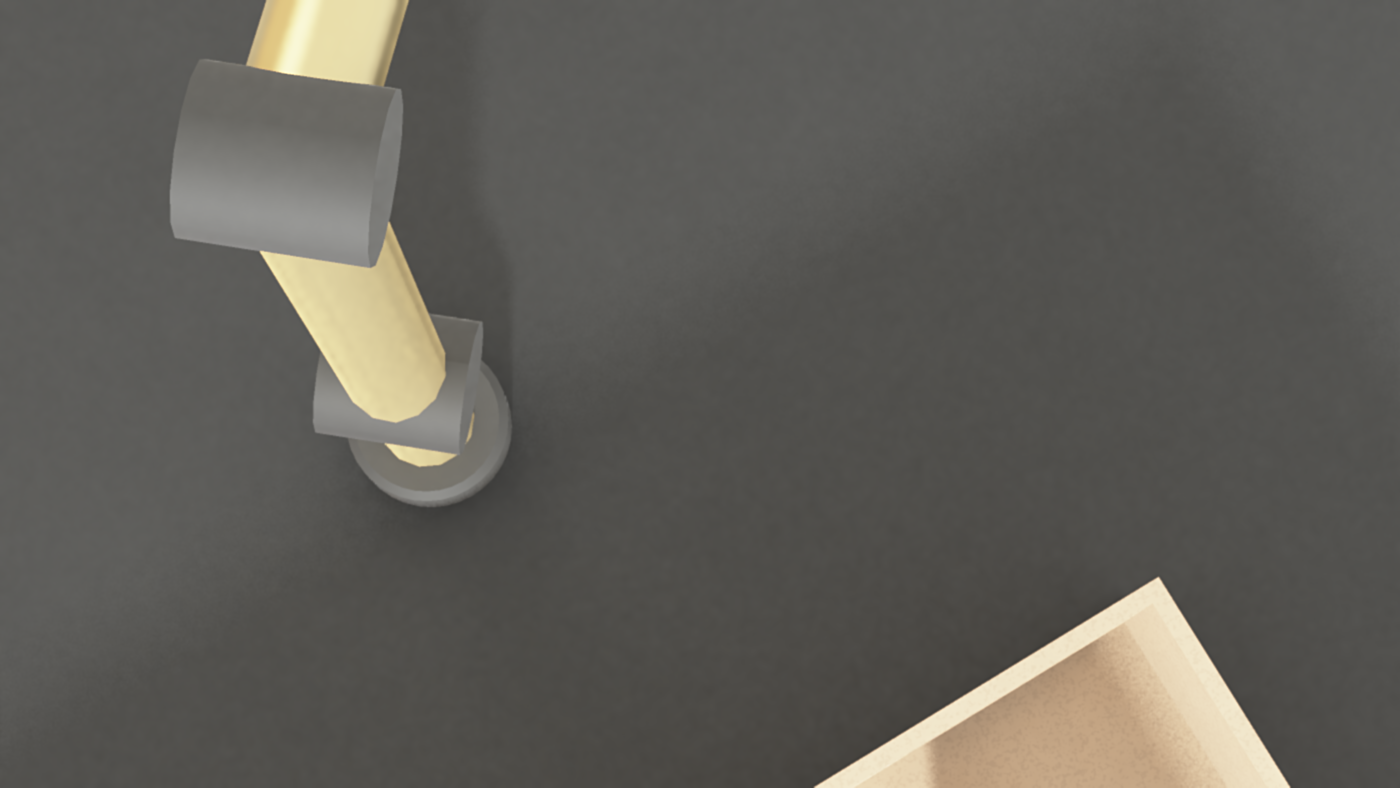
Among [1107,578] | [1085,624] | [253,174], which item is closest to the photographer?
[253,174]

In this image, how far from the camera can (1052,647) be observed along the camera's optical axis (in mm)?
1599

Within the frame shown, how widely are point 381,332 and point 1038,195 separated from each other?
0.491 metres

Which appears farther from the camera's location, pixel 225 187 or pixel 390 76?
pixel 390 76

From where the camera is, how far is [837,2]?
5.776 ft

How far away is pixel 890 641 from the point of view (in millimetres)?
1720

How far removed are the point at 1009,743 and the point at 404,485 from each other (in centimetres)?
30.4

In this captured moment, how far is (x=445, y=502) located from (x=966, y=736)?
26.5 centimetres

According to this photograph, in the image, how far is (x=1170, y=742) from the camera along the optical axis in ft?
5.610

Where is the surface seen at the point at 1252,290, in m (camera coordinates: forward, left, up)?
(1.741, -0.260, 0.049)

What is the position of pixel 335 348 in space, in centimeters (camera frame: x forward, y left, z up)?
(136.9, 13.5, 1.7)

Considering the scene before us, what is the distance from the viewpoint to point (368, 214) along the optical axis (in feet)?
3.700

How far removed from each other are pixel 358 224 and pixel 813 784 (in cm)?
64.6

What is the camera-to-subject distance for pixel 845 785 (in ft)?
5.224

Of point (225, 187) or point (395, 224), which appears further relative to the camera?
point (395, 224)

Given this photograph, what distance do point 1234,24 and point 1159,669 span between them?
312 mm

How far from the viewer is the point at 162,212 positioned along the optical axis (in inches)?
68.89

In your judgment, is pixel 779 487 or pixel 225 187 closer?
pixel 225 187

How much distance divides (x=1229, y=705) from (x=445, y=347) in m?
0.373

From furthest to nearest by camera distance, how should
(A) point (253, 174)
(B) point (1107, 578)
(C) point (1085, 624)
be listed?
(B) point (1107, 578) > (C) point (1085, 624) > (A) point (253, 174)

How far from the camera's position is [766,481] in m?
1.731

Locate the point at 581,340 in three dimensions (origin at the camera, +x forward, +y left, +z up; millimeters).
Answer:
(1740, 56, 25)

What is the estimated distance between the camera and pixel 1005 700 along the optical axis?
171.3cm
